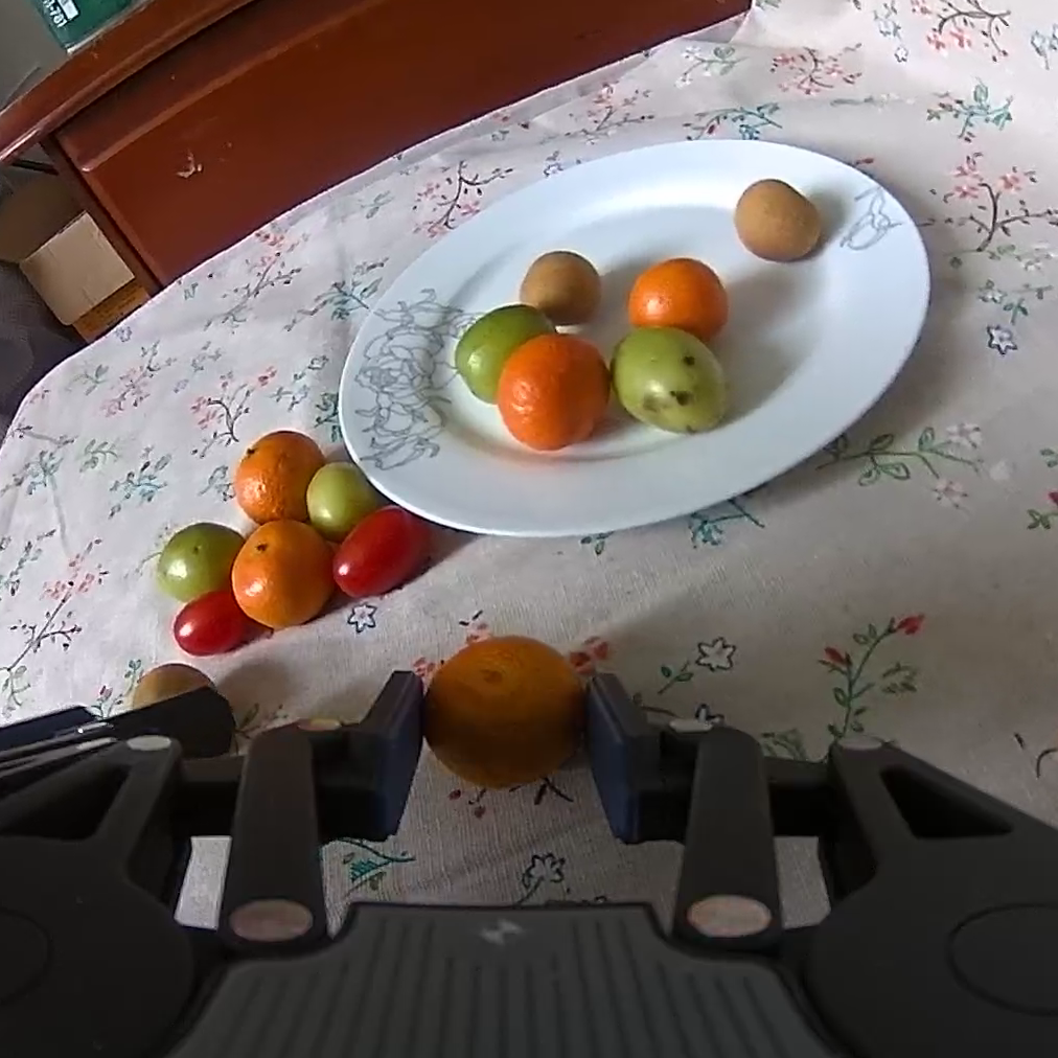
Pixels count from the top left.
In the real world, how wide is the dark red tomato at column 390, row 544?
roughly 2.1 cm
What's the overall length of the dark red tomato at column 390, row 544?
roughly 3.0 cm
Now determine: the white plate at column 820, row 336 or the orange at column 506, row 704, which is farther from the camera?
the white plate
